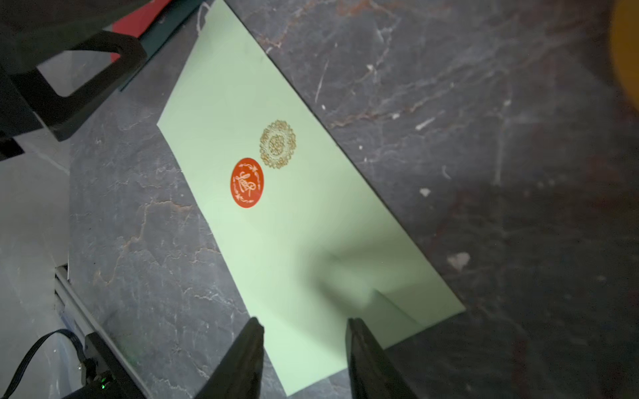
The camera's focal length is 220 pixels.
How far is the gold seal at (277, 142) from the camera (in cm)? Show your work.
Actual span ≈ 2.6 cm
Opposite edges: (266, 165), (288, 123)
Apparent span = √((288 − 266)² + (165 − 123)²) = 47 px
Depth = focal length × actual span / apparent span = 220 × 2.6 / 47 = 12.2 cm
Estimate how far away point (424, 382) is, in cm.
9.2
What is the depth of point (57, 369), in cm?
36.1
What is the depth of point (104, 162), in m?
0.280
